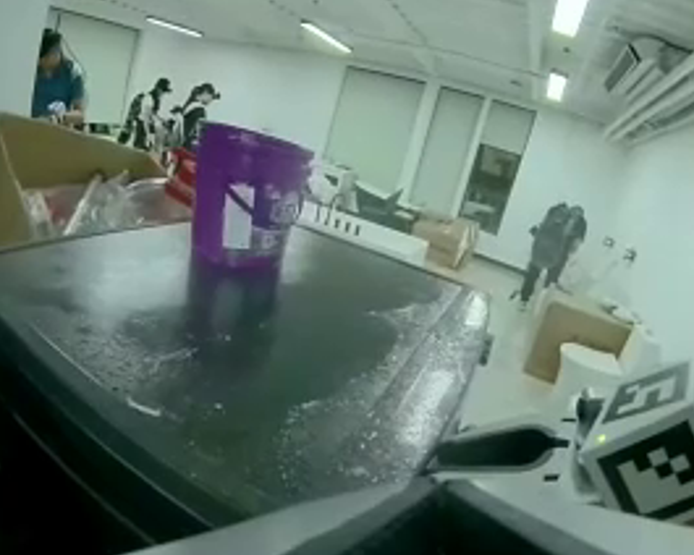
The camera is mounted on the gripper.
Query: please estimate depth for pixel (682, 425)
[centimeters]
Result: 13.9 centimeters
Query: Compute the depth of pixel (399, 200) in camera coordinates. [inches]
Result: 206.2 inches
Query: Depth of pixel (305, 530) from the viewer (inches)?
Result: 3.1 inches
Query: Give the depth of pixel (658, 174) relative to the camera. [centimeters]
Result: 340.6 centimeters
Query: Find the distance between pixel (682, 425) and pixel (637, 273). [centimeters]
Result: 416.7 centimeters
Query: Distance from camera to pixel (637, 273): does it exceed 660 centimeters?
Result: No
